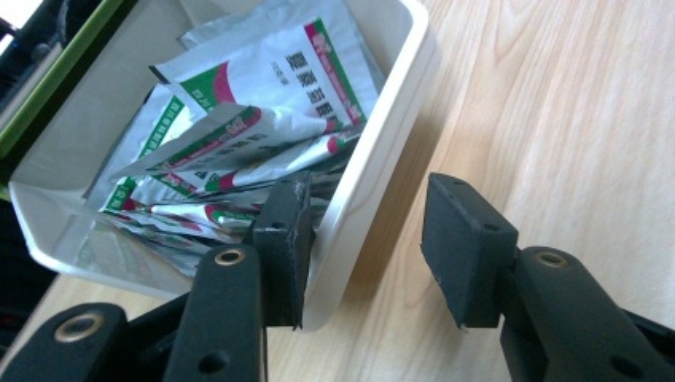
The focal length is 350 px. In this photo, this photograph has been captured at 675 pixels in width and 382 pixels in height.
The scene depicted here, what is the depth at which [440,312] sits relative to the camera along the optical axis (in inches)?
5.28

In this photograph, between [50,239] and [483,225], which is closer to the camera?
[483,225]

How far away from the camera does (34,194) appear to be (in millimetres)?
156

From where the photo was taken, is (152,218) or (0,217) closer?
(152,218)

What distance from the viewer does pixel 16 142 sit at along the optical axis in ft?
0.514

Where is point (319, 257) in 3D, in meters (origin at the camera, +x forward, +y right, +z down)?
(0.101, -0.005, 0.019)

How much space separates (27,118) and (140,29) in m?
0.073

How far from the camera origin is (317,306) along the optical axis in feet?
0.322

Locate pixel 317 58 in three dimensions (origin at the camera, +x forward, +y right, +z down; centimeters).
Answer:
(15.0, -0.9, -5.8)

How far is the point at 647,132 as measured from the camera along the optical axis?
0.121 meters

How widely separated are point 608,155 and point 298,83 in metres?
0.125

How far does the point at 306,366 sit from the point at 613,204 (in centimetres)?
13.8

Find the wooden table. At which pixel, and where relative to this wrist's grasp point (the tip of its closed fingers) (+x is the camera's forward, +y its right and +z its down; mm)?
[559, 104], offset (32, 84, -44)

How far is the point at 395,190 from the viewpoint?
175 millimetres

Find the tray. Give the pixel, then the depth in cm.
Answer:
(374,152), 11.9 cm

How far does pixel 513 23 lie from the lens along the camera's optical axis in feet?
0.595

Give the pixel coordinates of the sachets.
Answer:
[263, 104]

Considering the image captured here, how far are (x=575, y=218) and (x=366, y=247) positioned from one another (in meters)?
0.086

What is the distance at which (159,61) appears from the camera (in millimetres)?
202
